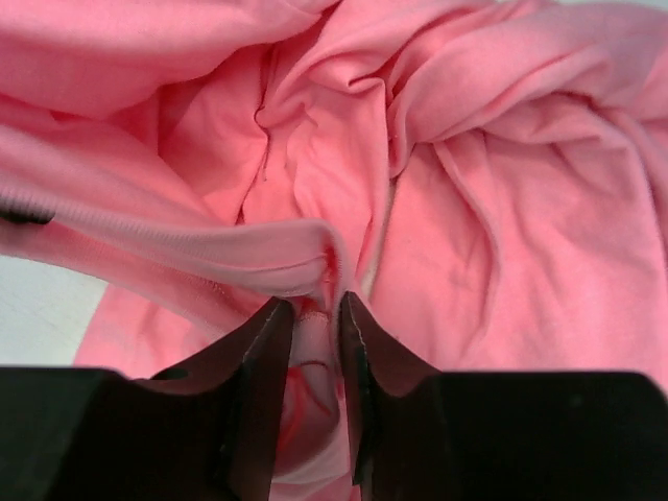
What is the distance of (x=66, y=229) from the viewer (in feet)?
0.441

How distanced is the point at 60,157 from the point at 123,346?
10.9 cm

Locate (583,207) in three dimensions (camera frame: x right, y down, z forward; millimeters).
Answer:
(94, -19, 152)

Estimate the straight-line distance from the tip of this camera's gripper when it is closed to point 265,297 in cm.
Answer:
2.1

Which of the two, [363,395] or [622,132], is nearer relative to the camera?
[363,395]

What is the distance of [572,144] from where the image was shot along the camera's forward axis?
14.6 centimetres

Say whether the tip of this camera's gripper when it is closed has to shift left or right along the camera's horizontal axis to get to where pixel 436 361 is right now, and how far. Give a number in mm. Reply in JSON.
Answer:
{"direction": "right", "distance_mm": 48}

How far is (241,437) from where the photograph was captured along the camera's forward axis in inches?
2.84

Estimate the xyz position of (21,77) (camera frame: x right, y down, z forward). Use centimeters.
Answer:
(-9.3, -5.3, 12.0)

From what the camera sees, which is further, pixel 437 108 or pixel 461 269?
pixel 461 269

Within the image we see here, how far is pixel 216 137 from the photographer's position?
190 mm

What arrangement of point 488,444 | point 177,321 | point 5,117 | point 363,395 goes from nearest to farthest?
point 488,444, point 363,395, point 5,117, point 177,321

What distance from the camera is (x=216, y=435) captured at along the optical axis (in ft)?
0.188

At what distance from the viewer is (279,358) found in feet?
0.384

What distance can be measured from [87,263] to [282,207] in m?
0.077

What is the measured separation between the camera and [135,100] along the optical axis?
152mm

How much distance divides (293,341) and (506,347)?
0.280ft

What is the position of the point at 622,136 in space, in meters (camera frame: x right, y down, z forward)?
(0.098, -0.041, 0.138)

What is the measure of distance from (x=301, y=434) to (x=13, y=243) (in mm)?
114

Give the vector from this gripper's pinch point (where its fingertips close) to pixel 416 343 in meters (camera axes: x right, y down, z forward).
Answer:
(0.040, 0.019, 0.019)

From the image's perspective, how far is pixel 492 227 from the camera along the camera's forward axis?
15.7 centimetres

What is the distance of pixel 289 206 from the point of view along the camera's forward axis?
176mm

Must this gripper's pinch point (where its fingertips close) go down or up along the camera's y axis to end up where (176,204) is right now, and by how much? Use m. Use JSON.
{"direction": "up", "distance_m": 0.035}

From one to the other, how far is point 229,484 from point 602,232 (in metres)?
0.149

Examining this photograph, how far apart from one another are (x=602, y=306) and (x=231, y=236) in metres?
0.136

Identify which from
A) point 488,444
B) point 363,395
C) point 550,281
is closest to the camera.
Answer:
point 488,444

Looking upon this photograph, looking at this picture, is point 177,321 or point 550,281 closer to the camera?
point 550,281
